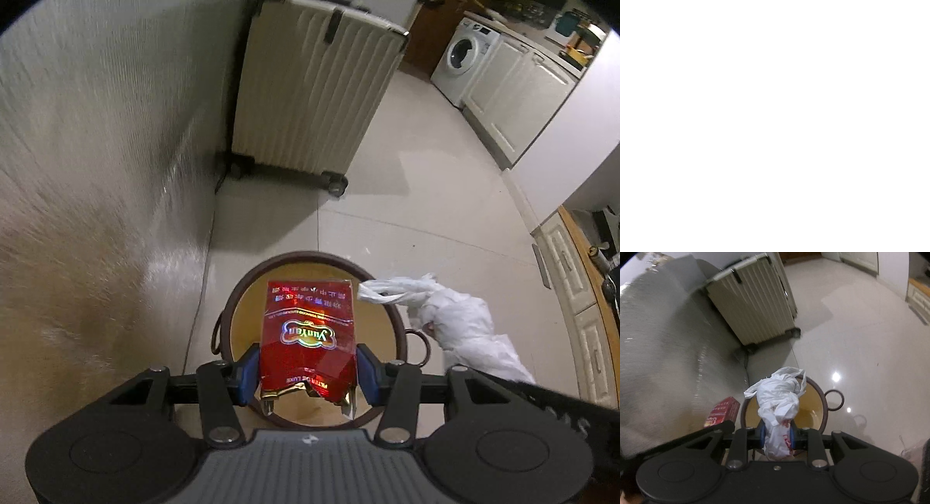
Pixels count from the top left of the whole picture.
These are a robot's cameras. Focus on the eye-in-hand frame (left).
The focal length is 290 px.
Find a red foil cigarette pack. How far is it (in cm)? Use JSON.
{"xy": [308, 329], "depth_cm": 14.7}
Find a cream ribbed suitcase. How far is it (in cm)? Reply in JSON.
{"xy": [310, 89], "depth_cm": 55.6}
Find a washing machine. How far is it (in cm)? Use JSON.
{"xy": [463, 58], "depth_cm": 155.1}
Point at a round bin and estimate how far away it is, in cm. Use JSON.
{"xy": [247, 287], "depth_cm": 36.1}
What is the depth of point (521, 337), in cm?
80.0
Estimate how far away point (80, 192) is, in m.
0.117
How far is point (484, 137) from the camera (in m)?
1.534
